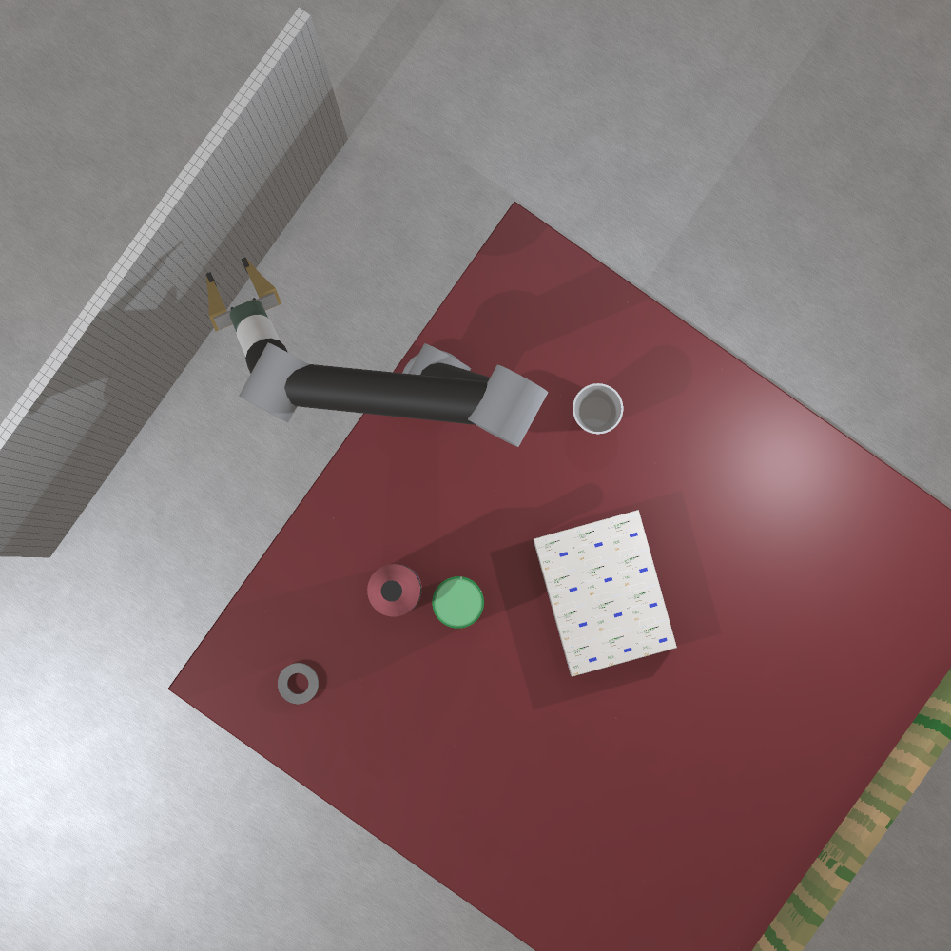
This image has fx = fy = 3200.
<question>I'd like the distance from the camera to the bottle at 394,590. Report lengths in centimeters. Number only.</question>
<answer>450</answer>
<question>Measure the straight-line distance from the jar at 457,602 to the cup at 597,408. Report lengths in centimeters. Number only.</question>
<answer>38</answer>
<question>The cup at 597,408 and the surface at 243,801: which of them is farther from the lens?</question>
<answer>surface at 243,801</answer>
